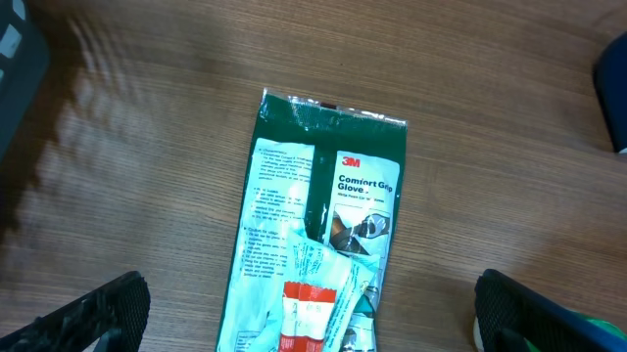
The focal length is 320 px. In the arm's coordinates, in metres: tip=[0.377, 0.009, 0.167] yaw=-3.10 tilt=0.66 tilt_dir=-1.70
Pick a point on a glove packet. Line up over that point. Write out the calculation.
Glove packet: pixel (323, 215)
Spot straight below the gripper: (289, 259)
Offset right in the image: about 0.029 m
Offset up in the image: about 0.034 m
Image right, in the arm's axes = (cos(yaw), sin(yaw)) = (cos(-3.10), sin(-3.10)) = (-0.999, -0.042)
Image up, in the arm's axes = (-sin(yaw), cos(yaw)) = (0.042, -0.999)
Move = offset right * image right + offset up * image up = 0.029 * (-0.999, -0.042) + 0.034 * (0.042, -0.999) = (-0.028, -0.035) m
Target = tip + move = (0.377, 0.009) + (-0.028, -0.035) = (0.349, -0.026) m
Distance to move = sqrt((-0.028)^2 + (-0.035)^2) = 0.045 m
Lined up before the move (within 0.02 m)? 0.045 >= 0.02, so no
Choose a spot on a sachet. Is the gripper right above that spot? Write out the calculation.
Sachet: pixel (305, 313)
Spot straight below the gripper: (289, 259)
Offset right in the image: about 0.009 m
Offset up in the image: about -0.031 m
Image right, in the arm's axes = (cos(yaw), sin(yaw)) = (cos(-3.10), sin(-3.10)) = (-0.999, -0.042)
Image up, in the arm's axes = (-sin(yaw), cos(yaw)) = (0.042, -0.999)
Move = offset right * image right + offset up * image up = 0.009 * (-0.999, -0.042) + (-0.031) * (0.042, -0.999) = (-0.010, 0.031) m
Target = tip + move = (0.377, 0.009) + (-0.010, 0.031) = (0.367, 0.040) m
Distance to move = sqrt((-0.010)^2 + 0.031^2) = 0.033 m
Lined up (within 0.02 m)? 0.033 >= 0.02, so no
